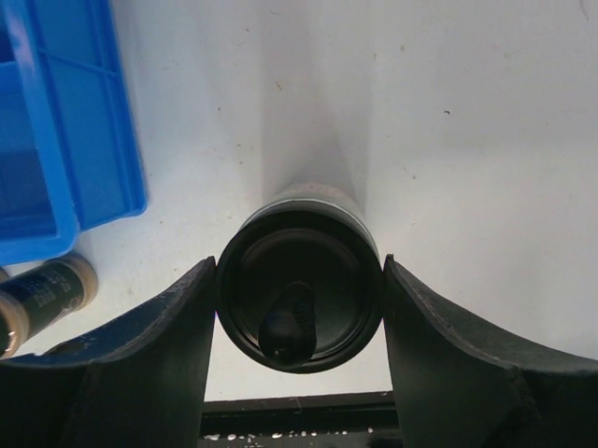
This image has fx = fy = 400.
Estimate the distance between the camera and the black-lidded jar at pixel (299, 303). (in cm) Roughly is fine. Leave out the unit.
12
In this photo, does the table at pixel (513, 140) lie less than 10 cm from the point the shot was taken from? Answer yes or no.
no
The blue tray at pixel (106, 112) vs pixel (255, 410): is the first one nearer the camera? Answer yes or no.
yes
